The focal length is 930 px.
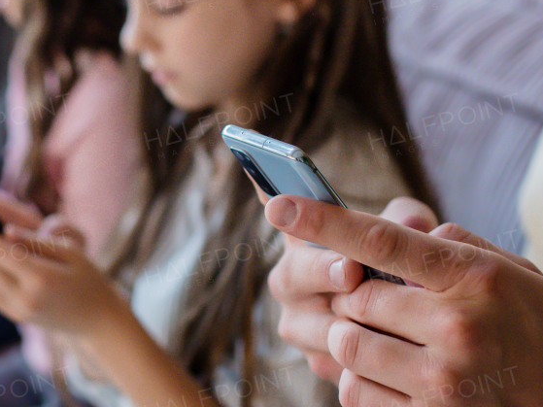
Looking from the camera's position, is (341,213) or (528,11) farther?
(528,11)

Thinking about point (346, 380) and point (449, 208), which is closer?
point (346, 380)

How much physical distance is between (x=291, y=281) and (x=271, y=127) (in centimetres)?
26

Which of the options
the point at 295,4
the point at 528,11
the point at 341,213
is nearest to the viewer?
the point at 341,213

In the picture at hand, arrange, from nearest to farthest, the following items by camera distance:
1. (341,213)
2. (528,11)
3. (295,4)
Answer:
1. (341,213)
2. (295,4)
3. (528,11)

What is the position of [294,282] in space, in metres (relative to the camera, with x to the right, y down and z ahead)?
(0.01, 0.04, 0.51)

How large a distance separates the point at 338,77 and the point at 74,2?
1.40 ft

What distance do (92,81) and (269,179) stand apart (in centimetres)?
60

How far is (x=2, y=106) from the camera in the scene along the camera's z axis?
123cm

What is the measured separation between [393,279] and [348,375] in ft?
0.19

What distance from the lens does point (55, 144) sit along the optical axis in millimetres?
1039

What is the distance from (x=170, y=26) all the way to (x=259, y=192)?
0.87 feet

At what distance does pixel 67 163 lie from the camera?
102 cm

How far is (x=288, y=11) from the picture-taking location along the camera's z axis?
0.73m

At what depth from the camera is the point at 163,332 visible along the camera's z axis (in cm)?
80

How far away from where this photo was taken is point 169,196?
89 cm

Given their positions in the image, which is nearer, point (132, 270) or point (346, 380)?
point (346, 380)

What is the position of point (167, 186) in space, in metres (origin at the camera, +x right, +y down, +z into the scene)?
(-0.10, -0.02, 0.90)

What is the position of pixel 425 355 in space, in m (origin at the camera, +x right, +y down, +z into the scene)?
(0.07, 0.07, 0.43)

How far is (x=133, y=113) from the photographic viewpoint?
95 cm

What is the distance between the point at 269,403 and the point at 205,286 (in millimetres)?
113

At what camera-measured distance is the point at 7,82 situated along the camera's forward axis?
1247 millimetres

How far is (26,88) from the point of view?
107 centimetres
